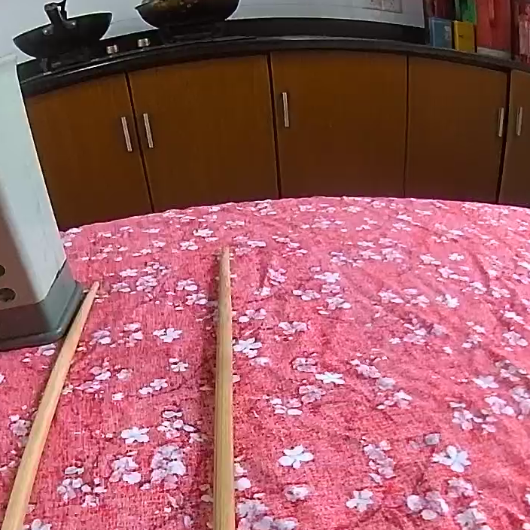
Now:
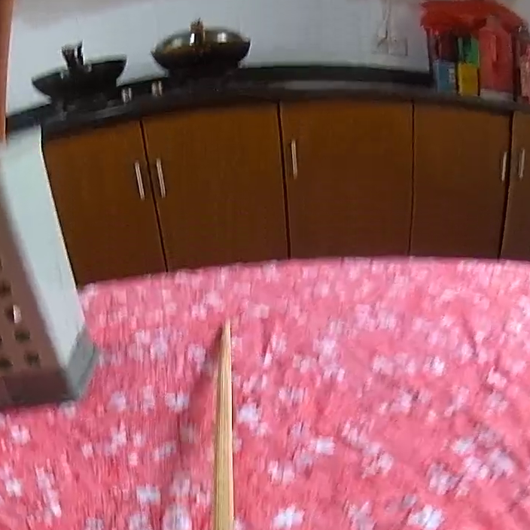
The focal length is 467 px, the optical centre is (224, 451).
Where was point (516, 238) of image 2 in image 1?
[512, 195]
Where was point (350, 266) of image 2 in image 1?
[350, 204]
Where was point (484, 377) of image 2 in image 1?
[500, 313]
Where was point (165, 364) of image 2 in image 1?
[153, 298]
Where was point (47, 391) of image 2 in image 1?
[23, 330]
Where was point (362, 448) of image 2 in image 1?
[375, 382]
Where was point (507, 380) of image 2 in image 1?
[524, 318]
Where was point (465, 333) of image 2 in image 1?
[476, 270]
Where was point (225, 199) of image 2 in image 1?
[214, 151]
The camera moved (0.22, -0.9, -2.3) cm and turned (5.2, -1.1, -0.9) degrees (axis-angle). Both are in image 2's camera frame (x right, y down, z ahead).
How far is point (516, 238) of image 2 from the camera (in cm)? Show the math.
In image 1: (512, 195)
Lens distortion: too large to triangulate
Estimated depth ≈ 126.6 cm
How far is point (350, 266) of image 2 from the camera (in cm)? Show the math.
In image 1: (350, 204)
Lens distortion: too large to triangulate
Estimated depth ≈ 33.6 cm
